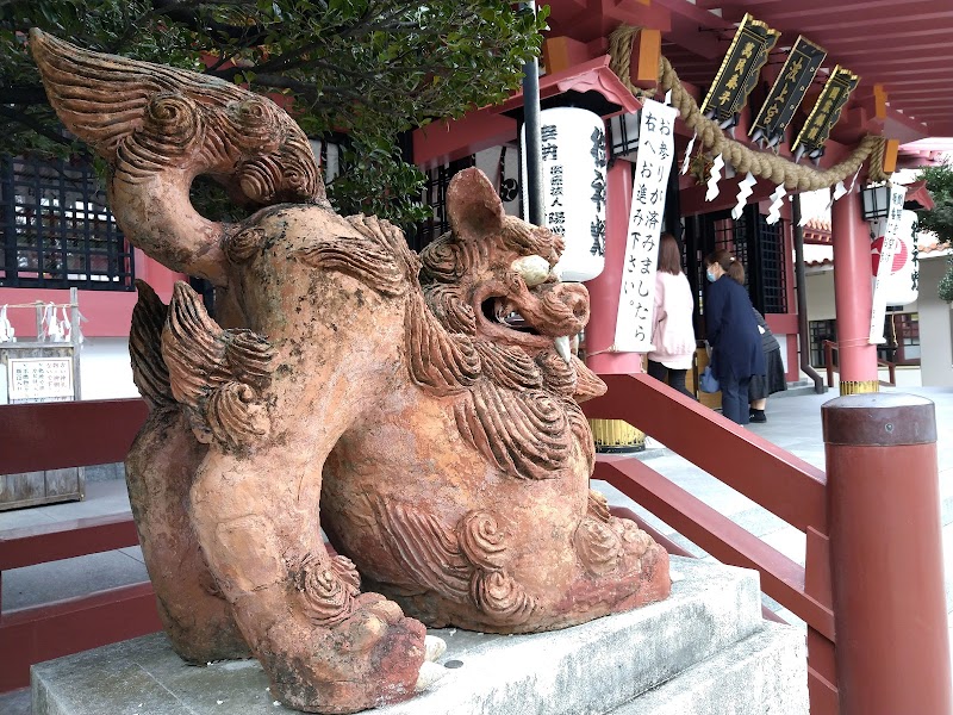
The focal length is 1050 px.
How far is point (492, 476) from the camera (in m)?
2.817
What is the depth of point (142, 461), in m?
2.762
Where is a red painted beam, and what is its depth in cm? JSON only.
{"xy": [717, 448], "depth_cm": 364.5}
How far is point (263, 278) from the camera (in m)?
2.687
